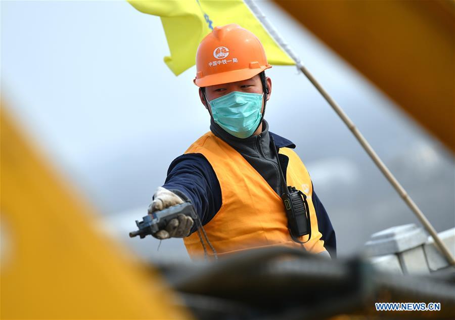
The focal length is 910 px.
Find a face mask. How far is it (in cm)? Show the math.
Position in the image: (238, 112)
Edge pixels: (212, 110), (262, 115)
Size in pixels = √((262 − 212)² + (115 − 110)²) = 50 px
True size ≈ 16.1 cm
Depth = focal length × true size / size in pixels = 910 × 16.1 / 50 = 293.0 cm
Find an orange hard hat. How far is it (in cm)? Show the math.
Position in the image: (229, 56)
Edge pixels: (196, 66), (261, 45)
Size in pixels = √((261 − 196)² + (66 − 45)²) = 68 px
True size ≈ 22.7 cm
Depth = focal length × true size / size in pixels = 910 × 22.7 / 68 = 303.8 cm
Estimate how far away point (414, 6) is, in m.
1.589
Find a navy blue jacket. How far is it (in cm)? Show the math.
Position in the image: (210, 194)
Edge pixels: (167, 173), (331, 223)
Size in pixels = √((331 − 167)² + (223 − 173)²) = 171 px
True size ≈ 51.8 cm
Depth = focal length × true size / size in pixels = 910 × 51.8 / 171 = 275.7 cm
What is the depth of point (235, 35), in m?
3.065
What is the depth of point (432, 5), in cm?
158.6
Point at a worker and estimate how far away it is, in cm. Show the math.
Position in the image: (237, 159)
Edge pixels: (221, 28), (249, 248)
Size in pixels = √((249 − 221)² + (248 − 28)²) = 222 px
True size ≈ 70.8 cm
Depth = focal length × true size / size in pixels = 910 × 70.8 / 222 = 290.2 cm
